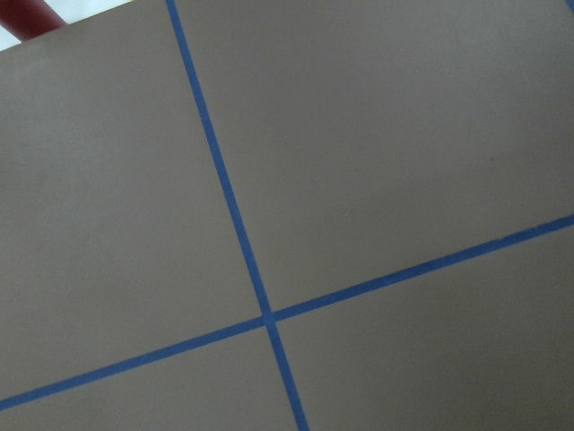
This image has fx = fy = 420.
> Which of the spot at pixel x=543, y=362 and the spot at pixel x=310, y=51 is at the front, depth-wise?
The spot at pixel x=543, y=362, I think.
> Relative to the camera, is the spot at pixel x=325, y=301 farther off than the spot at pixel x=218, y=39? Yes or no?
No
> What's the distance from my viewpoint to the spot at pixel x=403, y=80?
Somewhere near 17.0 inches.
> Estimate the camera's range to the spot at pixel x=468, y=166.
That's 16.1 inches.
